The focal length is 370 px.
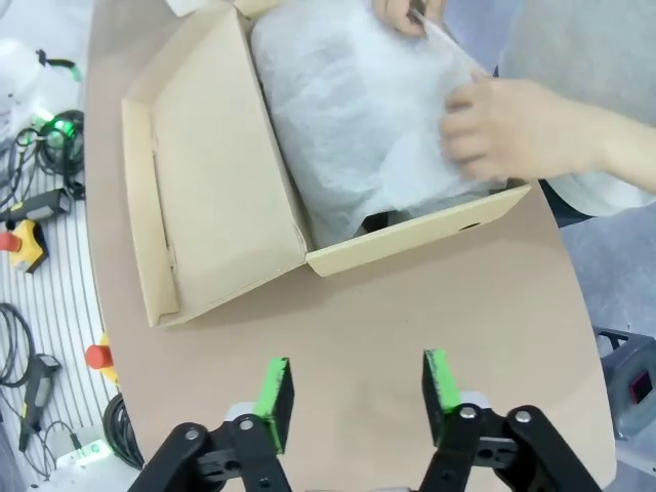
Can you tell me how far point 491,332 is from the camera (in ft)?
1.153

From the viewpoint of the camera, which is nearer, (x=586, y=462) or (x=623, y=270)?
(x=586, y=462)

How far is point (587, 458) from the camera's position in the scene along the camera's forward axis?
11.64 inches

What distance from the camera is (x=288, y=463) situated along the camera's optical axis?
1.217ft

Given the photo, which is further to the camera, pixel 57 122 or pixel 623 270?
pixel 623 270

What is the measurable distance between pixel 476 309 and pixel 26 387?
742mm

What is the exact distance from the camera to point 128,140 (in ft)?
1.493

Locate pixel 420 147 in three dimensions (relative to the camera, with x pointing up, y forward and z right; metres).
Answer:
(0.093, 0.299, 0.087)

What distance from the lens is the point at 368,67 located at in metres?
0.314

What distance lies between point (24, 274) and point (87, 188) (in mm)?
285

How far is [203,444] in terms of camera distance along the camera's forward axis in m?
0.090

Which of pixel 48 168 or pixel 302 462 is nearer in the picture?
pixel 302 462

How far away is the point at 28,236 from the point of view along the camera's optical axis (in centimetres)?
54.1

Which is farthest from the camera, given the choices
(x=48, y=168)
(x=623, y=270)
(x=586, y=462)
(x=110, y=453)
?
(x=623, y=270)

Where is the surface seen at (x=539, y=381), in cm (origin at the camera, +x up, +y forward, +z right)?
(-13.0, 33.0, 23.3)

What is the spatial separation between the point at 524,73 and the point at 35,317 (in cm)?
93.7

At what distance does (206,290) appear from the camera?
386 mm

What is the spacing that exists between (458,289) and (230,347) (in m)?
0.258

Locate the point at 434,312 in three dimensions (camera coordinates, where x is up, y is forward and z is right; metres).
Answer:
(-0.056, 0.369, 0.119)

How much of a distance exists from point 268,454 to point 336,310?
1.014 feet

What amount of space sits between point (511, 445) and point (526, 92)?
0.851ft

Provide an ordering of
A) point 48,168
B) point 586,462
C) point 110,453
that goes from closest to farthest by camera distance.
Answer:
point 586,462
point 110,453
point 48,168

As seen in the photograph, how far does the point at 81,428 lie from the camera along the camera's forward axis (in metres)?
0.517
